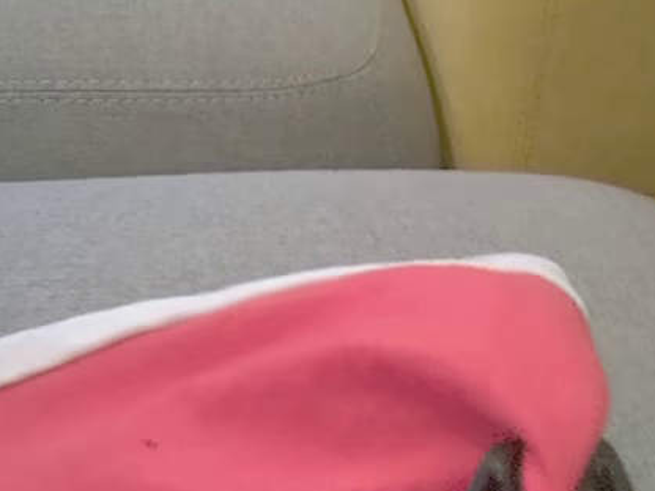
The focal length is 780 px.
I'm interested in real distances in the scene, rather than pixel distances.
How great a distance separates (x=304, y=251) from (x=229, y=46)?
0.664ft

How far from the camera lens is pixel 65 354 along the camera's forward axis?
200mm

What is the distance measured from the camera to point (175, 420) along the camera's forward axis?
17.6 centimetres

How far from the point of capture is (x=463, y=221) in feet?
1.023

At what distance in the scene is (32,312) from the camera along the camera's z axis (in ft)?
0.831

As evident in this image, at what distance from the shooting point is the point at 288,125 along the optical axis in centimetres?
45.2

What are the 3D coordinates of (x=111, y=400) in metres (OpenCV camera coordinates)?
(-0.047, 0.035, 0.186)

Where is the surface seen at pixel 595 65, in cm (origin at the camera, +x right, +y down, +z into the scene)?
(13.4, -9.3, 39.6)

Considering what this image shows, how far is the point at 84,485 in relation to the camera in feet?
0.546

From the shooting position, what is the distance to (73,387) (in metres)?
0.192

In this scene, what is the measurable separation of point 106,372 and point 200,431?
0.033 m

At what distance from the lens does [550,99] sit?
41.5cm

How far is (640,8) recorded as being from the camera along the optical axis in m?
0.374

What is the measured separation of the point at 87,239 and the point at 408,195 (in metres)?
0.119

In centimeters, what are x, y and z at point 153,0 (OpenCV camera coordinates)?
(-8.4, -12.2, 46.3)

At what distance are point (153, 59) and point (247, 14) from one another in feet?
0.197

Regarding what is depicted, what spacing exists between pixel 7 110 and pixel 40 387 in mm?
265
